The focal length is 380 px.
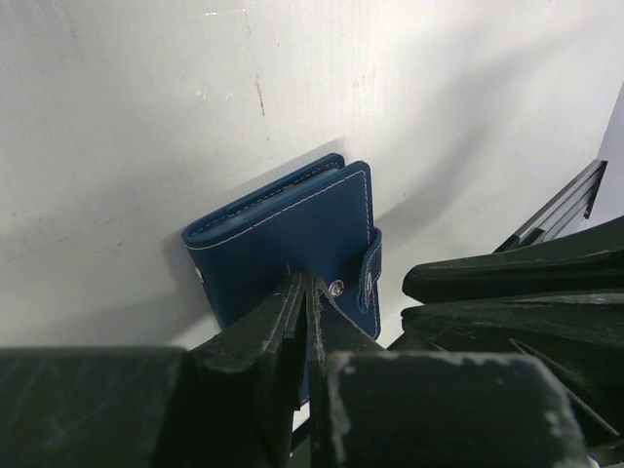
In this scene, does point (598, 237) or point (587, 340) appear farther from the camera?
point (598, 237)

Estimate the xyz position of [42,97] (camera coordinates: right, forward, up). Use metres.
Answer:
(-0.064, 0.088, 0.033)

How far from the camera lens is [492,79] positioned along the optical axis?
9.14 inches

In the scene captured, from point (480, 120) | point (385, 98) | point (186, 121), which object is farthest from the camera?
point (480, 120)

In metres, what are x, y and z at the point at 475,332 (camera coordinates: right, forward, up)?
(0.057, 0.137, -0.034)

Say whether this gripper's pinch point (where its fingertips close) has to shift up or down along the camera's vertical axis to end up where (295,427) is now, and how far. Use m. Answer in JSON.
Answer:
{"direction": "down", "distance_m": 0.100}

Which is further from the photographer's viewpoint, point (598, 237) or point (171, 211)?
point (598, 237)

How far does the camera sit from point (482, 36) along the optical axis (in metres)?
0.205

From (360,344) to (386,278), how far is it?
158 mm

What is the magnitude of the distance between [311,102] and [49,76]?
0.272 ft

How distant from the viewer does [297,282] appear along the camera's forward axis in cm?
13.2

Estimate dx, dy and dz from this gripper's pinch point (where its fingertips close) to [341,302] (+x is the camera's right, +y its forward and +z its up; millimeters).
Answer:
(16, 23, -13)

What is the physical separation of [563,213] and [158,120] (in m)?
0.519

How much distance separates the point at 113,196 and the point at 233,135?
42 mm

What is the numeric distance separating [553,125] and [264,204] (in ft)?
1.043

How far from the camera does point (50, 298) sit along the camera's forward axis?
106 mm

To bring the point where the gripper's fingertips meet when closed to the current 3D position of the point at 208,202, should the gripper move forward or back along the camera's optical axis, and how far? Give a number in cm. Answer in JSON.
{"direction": "back", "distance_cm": 2.0}

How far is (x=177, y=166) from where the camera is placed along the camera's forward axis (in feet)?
0.385

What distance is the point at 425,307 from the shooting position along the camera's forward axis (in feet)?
0.473

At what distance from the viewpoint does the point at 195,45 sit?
0.352 feet

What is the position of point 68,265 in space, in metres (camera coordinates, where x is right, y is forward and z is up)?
(-0.069, 0.106, -0.008)

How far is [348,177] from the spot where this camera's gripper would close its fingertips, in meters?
0.043

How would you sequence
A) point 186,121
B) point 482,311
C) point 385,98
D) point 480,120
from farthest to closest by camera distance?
point 480,120 > point 385,98 > point 482,311 > point 186,121

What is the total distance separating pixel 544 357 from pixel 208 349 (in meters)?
0.117

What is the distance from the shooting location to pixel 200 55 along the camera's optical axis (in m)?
0.109

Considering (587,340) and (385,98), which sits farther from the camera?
(385,98)

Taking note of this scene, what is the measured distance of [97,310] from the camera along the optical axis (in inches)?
4.60
